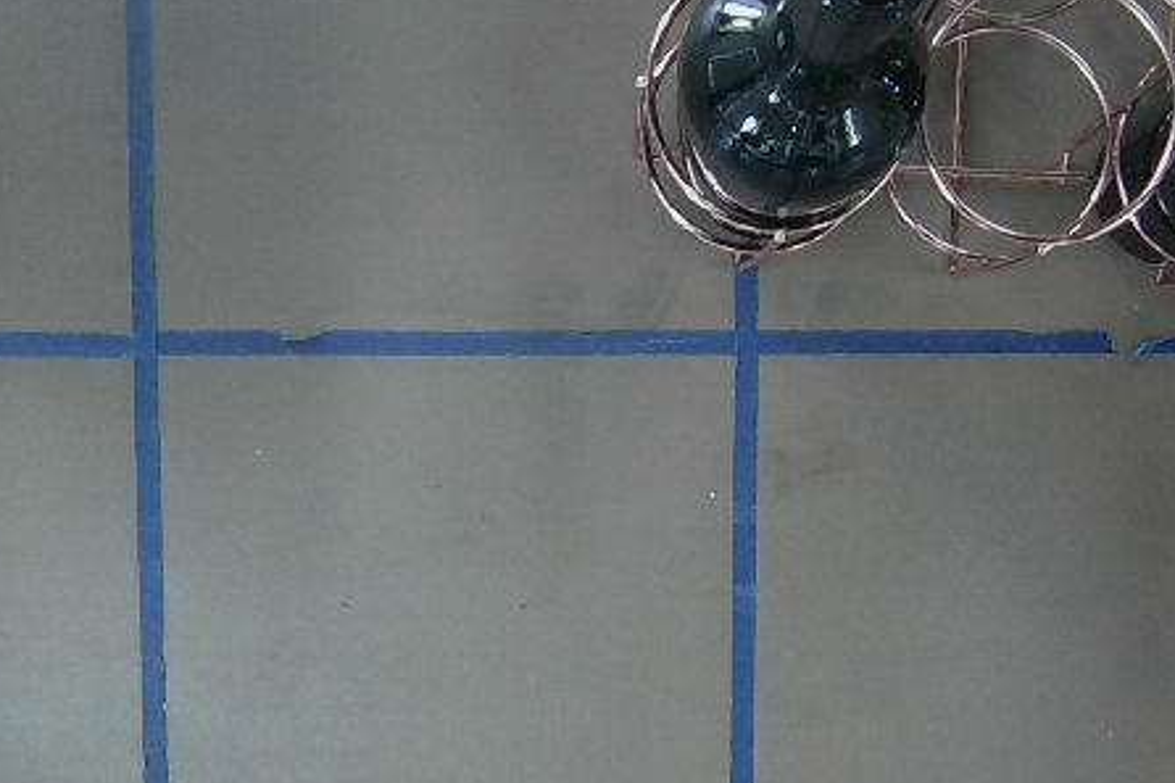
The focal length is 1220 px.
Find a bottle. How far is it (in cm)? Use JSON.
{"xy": [807, 40], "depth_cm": 28.6}
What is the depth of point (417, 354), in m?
0.497
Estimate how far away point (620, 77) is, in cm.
49.2
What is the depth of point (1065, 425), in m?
0.510
